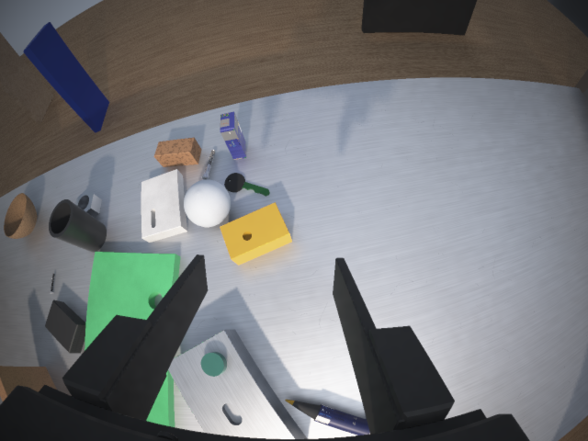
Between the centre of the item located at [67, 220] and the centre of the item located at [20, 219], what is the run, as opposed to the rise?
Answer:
~20.6 cm
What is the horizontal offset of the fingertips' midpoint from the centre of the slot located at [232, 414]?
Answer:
~12.5 cm
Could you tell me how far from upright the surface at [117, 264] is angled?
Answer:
~90°
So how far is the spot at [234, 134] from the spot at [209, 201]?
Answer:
~8.3 cm
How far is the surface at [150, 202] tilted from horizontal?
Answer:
~0°
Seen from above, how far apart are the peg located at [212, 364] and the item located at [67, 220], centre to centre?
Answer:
~24.8 cm
